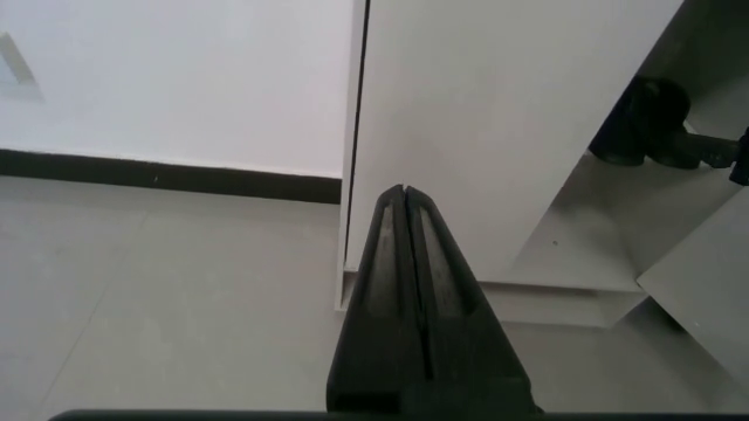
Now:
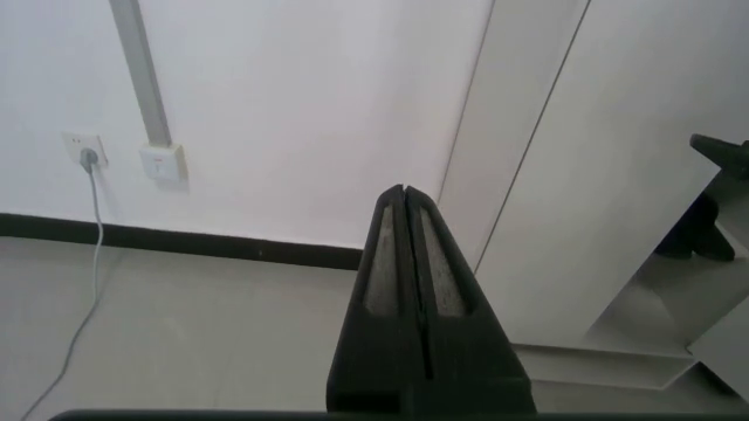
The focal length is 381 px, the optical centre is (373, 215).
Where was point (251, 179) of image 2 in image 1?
[111, 82]
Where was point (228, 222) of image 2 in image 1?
[103, 141]
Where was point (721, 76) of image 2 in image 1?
out of view
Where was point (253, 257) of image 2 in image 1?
[143, 185]
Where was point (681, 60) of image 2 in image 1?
out of view
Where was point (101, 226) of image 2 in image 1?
out of view
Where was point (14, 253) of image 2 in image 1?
out of view
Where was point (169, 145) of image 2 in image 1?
out of view
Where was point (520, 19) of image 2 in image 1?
out of view
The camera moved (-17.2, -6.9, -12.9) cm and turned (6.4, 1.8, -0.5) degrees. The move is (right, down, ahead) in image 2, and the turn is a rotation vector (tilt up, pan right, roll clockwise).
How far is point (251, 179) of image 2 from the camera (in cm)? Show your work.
In image 1: (111, 82)
Lens distortion: small
With the camera's turn undone = (111, 82) rotated by (-6.4, -1.8, 0.5) degrees = (103, 124)
Shift in x = 103 − 251 = -148 px
Pixels from centre = 103 − 373 = -270 px
Depth = (focal length × move right − pixels from centre × move ahead) / shift = (381 × (-17.2) − (-270) × (-12.9)) / (-148) = (-6553.2 − 3483) / (-148) = -10036.2 / (-148) = 67.8 cm
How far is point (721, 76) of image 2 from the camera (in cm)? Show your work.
In image 1: out of view, so can't triangulate
Depth by eye ≈ 34.3 cm
